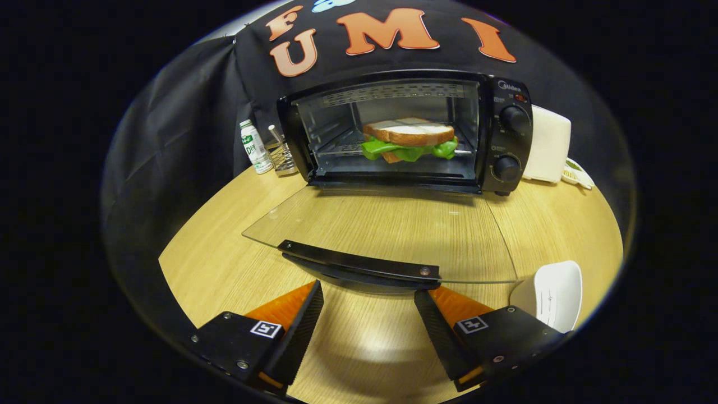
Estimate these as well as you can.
Taking depth into account, what's the distance between the black toaster oven at x=508, y=131 and the green label at x=253, y=147? [m] Round it. Format: JSON
=> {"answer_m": 0.54}
Taking depth into account, what's the distance between point x=291, y=324 and point x=271, y=218? [m] Round it. Format: JSON
=> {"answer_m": 0.25}
Taking depth into account, what's the distance between point x=381, y=324 and point x=496, y=237? [m] Round it. Format: JSON
=> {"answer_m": 0.16}
Taking depth into account, what's the distance between point x=423, y=250 and point x=320, y=113? [m] Round it. Format: JSON
=> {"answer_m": 0.27}
From the camera's point of view, which is nearer: point x=240, y=253 or the green label at x=253, y=147? Format: JSON
=> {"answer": "point x=240, y=253"}
Can you tell how far the black toaster oven at x=508, y=131 is from the camera? [m] Round it. Format: JSON
=> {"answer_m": 0.13}
Estimate the distance between the camera and point x=423, y=250. [m] Round it. Format: JSON
=> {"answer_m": 0.18}
Point x=496, y=237 — depth? [m] Round it. Format: JSON
=> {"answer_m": 0.17}
